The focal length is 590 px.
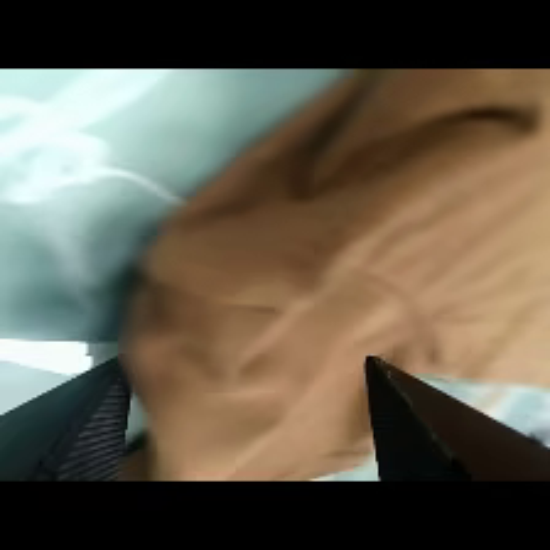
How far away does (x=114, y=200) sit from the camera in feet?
0.473

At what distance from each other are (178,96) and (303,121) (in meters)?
0.041

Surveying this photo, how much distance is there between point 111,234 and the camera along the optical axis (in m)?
0.150

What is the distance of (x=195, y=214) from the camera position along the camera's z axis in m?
0.161

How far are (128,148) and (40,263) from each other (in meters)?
0.036

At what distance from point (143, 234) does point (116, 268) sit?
12 mm

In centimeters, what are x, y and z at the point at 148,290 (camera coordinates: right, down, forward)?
(-3.0, 0.2, 16.4)

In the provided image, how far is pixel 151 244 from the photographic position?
0.160m

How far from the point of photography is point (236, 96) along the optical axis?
0.480ft

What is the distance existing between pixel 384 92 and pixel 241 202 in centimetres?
5.4

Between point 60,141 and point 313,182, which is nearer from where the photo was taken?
point 60,141

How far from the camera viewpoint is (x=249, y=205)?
0.170 meters

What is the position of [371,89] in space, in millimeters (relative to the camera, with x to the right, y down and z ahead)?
(34, -57, 171)

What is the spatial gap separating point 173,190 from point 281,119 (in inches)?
1.38

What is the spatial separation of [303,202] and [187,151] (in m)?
0.045

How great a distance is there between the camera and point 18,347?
0.509ft

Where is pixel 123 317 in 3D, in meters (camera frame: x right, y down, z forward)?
(-0.038, 0.010, 0.171)

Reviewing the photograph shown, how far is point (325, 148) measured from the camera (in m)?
0.175

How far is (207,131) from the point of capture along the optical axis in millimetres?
147
